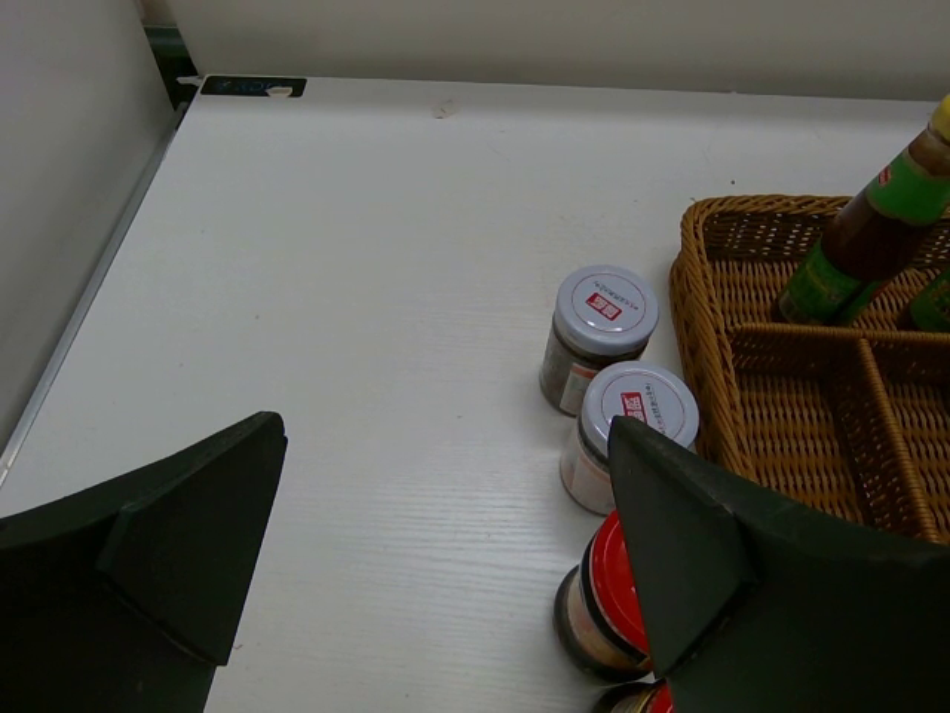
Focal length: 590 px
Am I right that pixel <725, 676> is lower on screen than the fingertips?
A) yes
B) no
A
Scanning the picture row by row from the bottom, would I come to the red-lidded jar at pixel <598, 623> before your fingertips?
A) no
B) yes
B
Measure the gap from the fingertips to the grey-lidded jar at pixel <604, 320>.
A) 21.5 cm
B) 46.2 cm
A
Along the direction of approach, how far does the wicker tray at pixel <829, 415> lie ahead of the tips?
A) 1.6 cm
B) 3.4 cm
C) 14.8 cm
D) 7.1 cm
C
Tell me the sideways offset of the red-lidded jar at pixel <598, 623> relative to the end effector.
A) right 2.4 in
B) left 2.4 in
A
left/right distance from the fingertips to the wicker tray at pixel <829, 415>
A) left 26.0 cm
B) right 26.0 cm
B
